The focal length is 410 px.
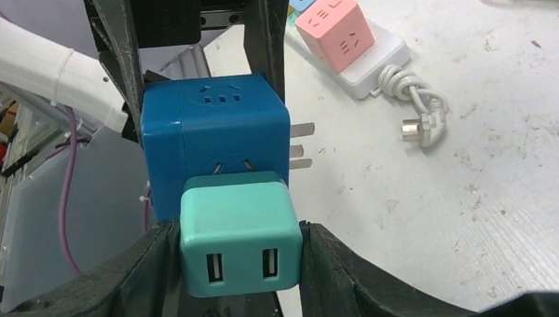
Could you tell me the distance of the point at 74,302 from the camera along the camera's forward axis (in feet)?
0.225

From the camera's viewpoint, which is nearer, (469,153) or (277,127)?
(277,127)

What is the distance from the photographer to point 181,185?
16.4 centimetres

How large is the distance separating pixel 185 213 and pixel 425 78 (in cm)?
40.3

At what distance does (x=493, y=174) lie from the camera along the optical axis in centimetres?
37.9

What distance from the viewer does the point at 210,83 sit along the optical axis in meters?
0.193

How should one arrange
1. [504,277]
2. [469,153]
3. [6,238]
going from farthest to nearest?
[6,238] → [469,153] → [504,277]

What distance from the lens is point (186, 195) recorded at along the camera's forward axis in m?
0.143

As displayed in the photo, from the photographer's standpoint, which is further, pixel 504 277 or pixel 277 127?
pixel 504 277

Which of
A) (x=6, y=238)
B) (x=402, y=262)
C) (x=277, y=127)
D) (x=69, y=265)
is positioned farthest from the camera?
(x=6, y=238)

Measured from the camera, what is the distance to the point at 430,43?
49.4 centimetres

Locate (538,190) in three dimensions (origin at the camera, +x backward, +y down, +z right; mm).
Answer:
(-354, 27, 216)

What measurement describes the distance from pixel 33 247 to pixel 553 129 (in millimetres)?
790

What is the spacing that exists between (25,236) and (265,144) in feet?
2.498

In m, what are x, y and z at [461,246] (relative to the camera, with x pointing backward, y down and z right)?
(-0.359, 0.077, 0.157)

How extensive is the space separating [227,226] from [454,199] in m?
0.311

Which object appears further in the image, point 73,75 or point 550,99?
point 73,75

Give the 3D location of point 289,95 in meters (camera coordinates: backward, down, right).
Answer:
(-0.570, -0.087, 0.012)

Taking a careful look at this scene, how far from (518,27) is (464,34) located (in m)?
0.052

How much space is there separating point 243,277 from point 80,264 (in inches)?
22.71

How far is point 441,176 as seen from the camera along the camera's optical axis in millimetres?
402

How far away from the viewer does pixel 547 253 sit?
32.7cm

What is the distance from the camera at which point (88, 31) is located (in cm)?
70.1
